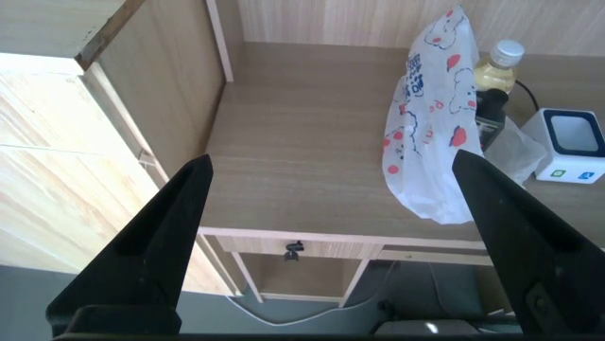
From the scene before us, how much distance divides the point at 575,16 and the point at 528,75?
0.134 metres

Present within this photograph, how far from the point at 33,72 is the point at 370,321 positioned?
1.066 meters

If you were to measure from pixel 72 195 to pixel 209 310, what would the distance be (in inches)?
26.95

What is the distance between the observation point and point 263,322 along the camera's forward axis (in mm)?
1042

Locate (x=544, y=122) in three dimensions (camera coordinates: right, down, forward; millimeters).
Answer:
(408, -91, 516)

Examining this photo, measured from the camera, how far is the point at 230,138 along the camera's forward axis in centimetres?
56.9

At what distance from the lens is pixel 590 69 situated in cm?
69.9

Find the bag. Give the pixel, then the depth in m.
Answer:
(430, 123), 0.457 m

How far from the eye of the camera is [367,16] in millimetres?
665

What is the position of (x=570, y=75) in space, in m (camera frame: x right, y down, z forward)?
(0.599, -0.225, 0.687)

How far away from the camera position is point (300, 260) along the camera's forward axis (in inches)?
41.63

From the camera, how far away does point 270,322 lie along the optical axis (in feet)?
3.421

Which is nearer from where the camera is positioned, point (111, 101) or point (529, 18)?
point (111, 101)

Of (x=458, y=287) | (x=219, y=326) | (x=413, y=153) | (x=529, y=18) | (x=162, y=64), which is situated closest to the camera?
(x=162, y=64)

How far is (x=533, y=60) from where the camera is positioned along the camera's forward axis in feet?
2.342

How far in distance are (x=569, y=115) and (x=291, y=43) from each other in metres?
0.557

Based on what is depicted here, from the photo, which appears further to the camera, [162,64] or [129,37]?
[162,64]

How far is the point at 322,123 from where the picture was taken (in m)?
0.593
